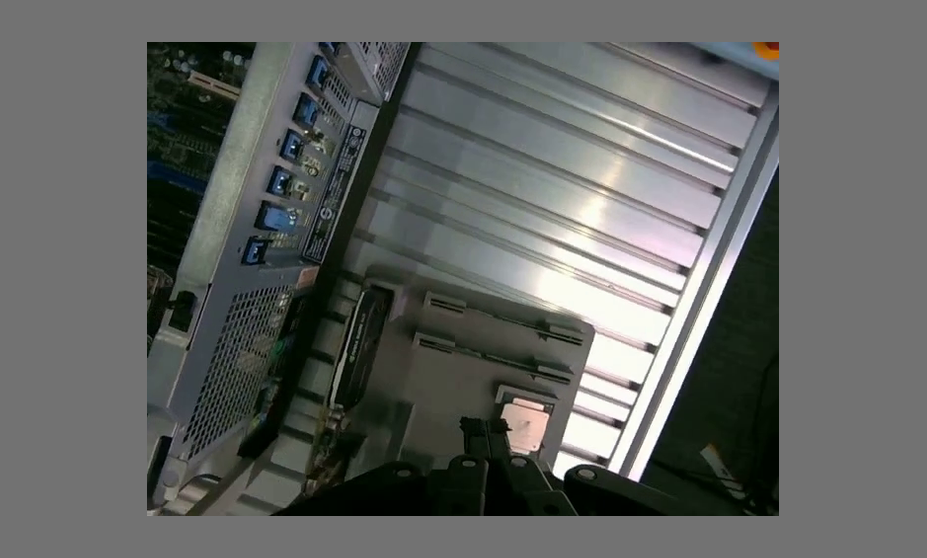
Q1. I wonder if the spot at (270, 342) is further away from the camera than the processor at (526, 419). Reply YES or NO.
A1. NO.

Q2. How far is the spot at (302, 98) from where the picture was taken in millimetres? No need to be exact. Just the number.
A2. 201

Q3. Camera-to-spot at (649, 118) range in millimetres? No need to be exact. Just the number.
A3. 351

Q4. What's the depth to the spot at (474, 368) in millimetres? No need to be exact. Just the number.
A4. 355

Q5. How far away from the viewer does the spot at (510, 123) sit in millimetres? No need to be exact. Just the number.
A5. 348

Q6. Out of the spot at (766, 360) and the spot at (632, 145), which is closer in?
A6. spot at (632, 145)

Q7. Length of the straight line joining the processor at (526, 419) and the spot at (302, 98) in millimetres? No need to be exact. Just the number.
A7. 299

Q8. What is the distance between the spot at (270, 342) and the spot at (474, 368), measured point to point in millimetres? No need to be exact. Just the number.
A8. 172

